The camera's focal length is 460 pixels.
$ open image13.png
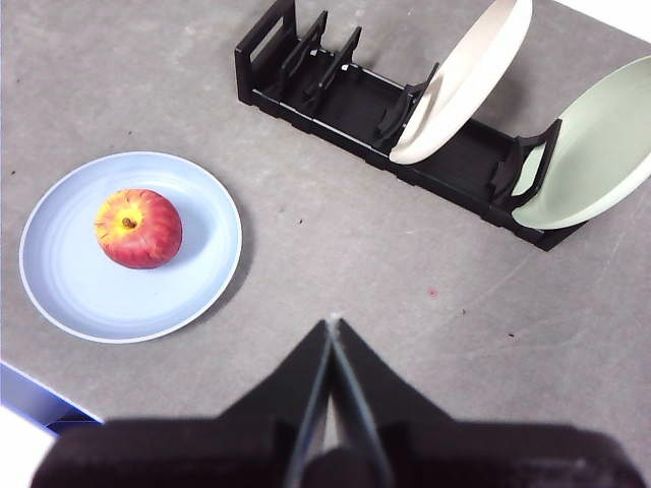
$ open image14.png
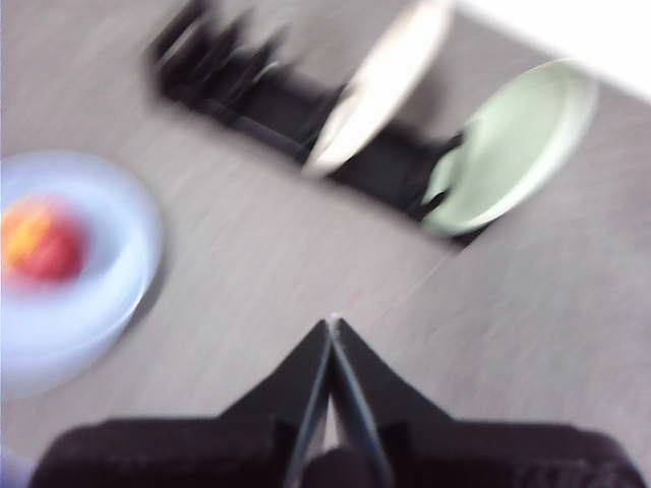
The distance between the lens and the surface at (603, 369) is 20.8 inches.
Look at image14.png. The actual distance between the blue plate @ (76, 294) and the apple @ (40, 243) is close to 2.9 inches.
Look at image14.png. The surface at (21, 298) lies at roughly 16.5 inches from the camera.
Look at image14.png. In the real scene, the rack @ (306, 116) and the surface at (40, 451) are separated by 17.2 inches, point to point.
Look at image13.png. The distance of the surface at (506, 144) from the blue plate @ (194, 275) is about 15.7 inches.
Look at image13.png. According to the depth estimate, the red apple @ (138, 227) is 15.8 inches from the camera.
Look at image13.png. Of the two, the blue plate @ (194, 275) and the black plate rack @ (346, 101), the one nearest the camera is the blue plate.
